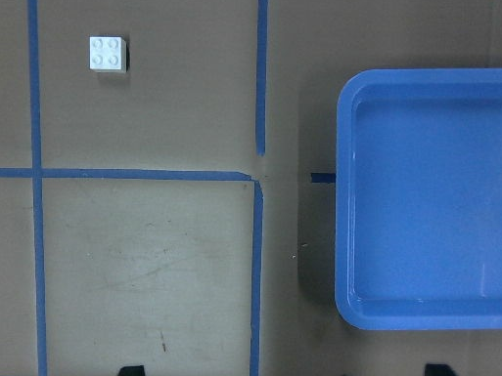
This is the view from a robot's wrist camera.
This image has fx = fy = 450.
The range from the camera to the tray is four hundred sixty-two millimetres.
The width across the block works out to thirty-eight millimetres.
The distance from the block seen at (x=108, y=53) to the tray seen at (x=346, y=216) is two hundred ninety-six millimetres.
